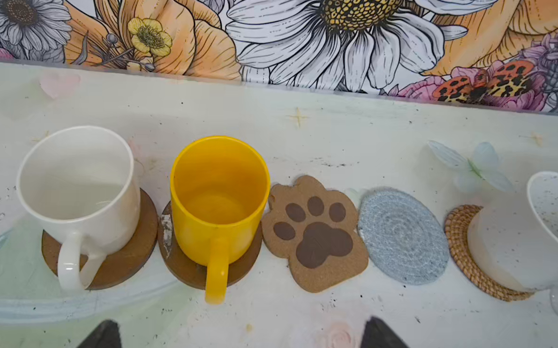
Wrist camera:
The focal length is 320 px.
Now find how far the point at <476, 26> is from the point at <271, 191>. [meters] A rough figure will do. 0.36
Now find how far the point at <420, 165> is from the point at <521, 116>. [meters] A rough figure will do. 0.24
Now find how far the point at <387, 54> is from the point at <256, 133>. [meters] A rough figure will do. 0.23
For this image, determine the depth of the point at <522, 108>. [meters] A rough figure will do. 0.61
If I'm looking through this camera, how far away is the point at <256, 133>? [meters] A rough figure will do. 0.43
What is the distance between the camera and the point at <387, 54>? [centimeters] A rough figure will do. 49
